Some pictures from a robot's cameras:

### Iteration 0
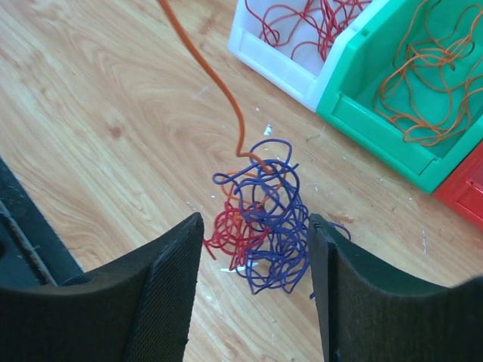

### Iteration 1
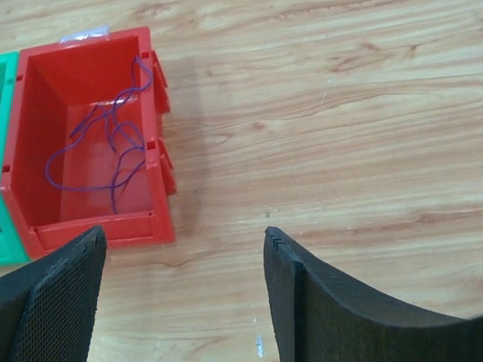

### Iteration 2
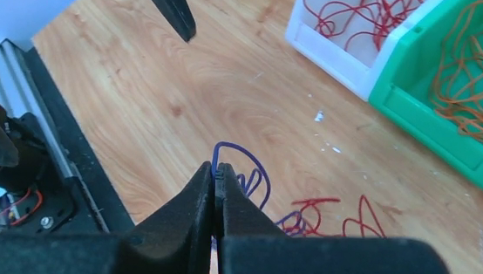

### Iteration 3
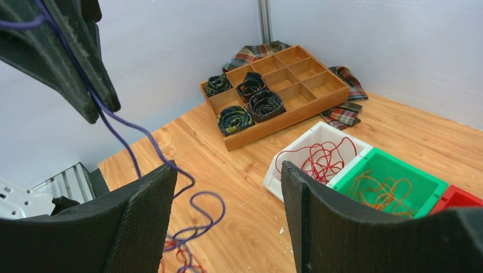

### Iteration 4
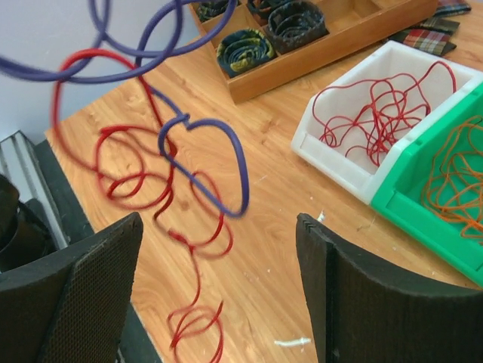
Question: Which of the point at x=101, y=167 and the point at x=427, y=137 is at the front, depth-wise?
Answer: the point at x=427, y=137

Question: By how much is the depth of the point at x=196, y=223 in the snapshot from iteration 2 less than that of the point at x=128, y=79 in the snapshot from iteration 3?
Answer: 58.5 centimetres

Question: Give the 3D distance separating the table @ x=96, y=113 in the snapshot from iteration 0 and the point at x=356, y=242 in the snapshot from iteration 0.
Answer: approx. 32.2 centimetres

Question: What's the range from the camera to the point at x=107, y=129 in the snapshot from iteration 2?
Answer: approx. 48.6 centimetres

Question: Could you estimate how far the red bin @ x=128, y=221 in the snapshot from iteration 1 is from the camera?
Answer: approx. 29.3 centimetres

